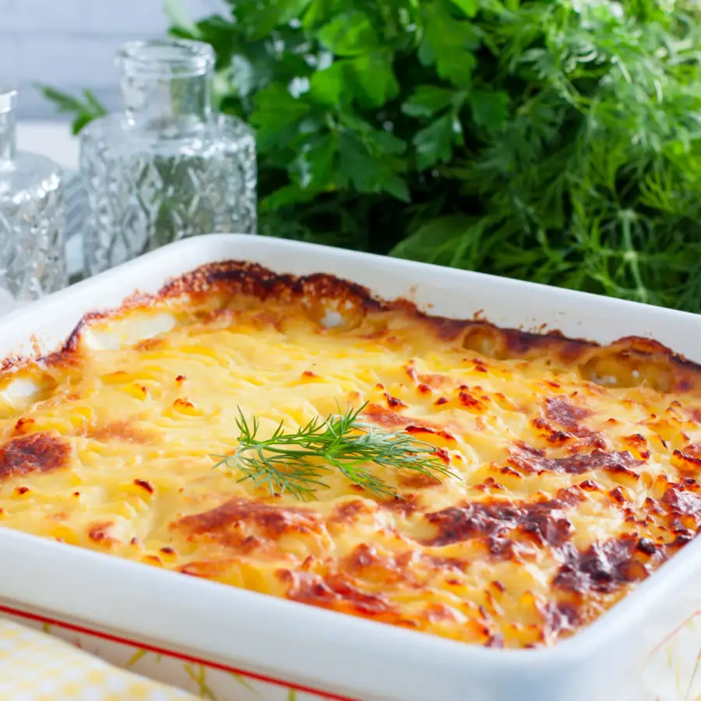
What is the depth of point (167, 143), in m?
0.800
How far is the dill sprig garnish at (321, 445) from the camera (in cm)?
59.9
